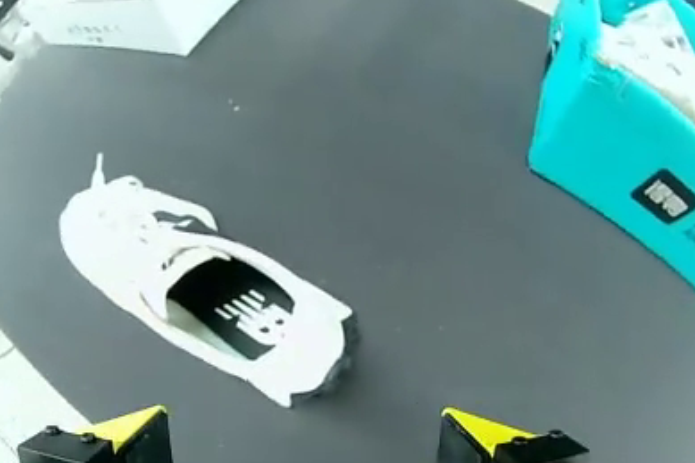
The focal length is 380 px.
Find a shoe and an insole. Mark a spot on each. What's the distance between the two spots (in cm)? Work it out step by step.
Shoe: pixel (150, 249), depth ≈ 23.1 cm
Insole: pixel (245, 308), depth ≈ 27.4 cm
Gap across the image ≈ 6.9 cm
Depth gap = 27.4 - 23.1 = 4.3 cm
Distance = √(gap across the image² + depth gap²) = √(6.9² + 4.3²) = 8.1 cm
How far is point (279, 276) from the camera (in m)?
0.23
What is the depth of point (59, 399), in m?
1.12
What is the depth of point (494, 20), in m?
0.35
